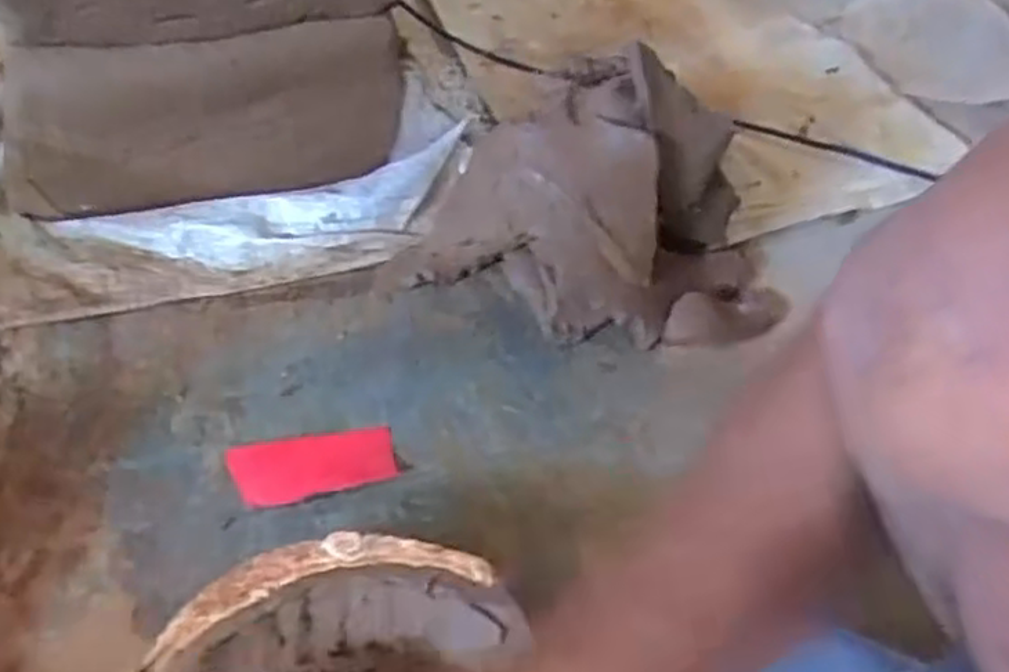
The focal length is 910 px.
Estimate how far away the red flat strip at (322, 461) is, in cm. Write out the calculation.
Endpoints: (232, 480), (395, 453)
Actual span ≈ 11.4 cm
Span in pixels = √((395 - 232)² + (480 - 453)²) = 165 px
Distance = focal length · actual span / span in pixels = 910 · 11.4 / 165 = 62.9 cm
